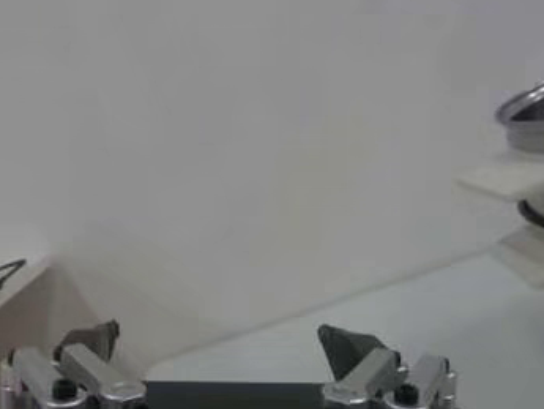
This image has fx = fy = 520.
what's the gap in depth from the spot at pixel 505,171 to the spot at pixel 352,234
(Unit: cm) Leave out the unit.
36.0

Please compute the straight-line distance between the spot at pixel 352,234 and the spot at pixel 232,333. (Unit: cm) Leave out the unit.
21.7

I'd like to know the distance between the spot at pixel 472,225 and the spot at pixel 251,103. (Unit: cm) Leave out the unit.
32.9

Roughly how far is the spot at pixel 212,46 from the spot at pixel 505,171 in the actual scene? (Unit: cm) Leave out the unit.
42.9

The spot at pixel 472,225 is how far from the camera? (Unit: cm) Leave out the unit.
71.6

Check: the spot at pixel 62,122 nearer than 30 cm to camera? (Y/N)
N.

